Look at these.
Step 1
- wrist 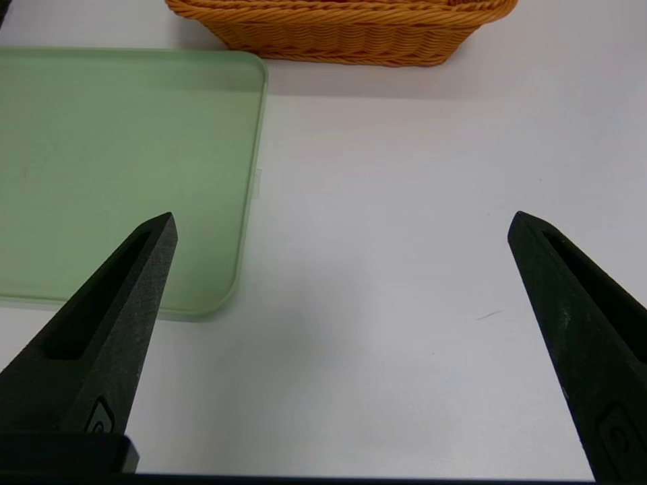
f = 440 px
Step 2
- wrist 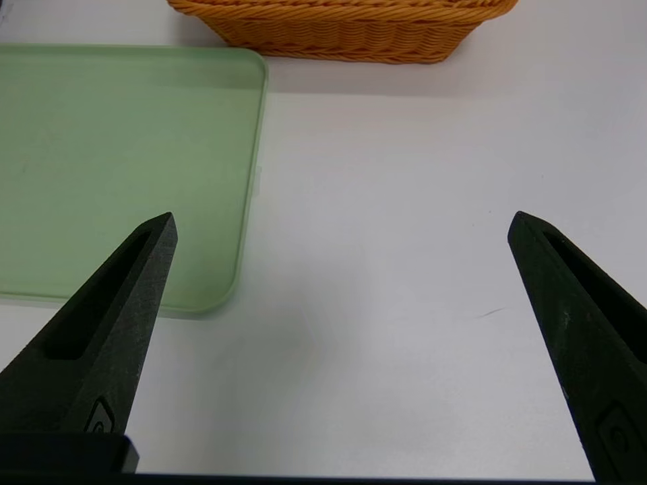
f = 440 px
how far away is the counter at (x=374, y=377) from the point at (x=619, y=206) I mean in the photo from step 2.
25.5 cm
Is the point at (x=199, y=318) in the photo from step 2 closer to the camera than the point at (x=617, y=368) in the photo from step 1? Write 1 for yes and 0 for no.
0
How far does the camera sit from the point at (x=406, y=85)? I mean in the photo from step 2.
43.0 cm
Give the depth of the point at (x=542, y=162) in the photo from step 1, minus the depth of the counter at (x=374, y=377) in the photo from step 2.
7.4 cm
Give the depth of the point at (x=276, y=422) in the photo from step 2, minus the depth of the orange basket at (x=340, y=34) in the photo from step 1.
-8.0 cm
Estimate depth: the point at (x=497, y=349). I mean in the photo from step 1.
33.3 cm
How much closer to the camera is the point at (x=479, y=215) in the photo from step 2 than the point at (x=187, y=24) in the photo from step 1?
9.4 cm
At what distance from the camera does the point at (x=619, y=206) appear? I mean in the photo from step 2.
37.9 cm
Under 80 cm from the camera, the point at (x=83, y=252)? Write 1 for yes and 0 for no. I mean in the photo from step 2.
1
